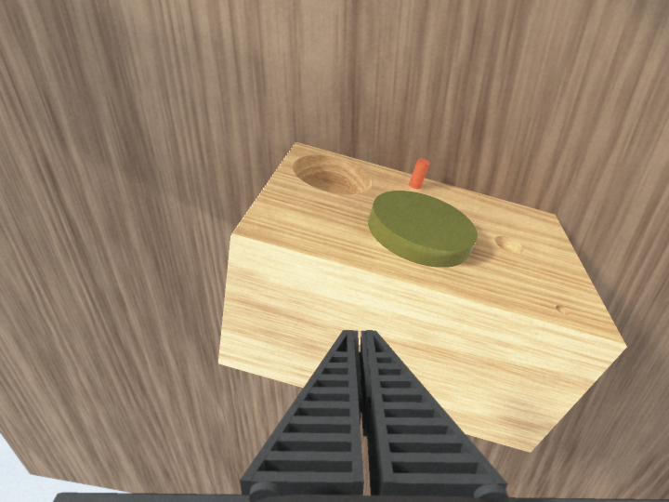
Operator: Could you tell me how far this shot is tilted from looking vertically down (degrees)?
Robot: 35
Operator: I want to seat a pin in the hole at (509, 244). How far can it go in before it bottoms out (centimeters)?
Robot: 0.5
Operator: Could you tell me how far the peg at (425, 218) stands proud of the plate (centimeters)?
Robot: 0.8
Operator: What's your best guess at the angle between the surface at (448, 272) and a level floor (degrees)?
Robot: 90
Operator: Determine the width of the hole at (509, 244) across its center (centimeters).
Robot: 1.3
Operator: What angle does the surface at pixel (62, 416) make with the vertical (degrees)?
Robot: 90
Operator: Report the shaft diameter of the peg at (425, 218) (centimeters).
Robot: 4.5
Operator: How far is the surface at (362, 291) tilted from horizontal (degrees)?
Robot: 0
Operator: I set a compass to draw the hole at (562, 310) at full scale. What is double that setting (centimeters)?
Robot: 0.5
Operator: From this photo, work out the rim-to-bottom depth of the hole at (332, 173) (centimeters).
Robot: 1.6
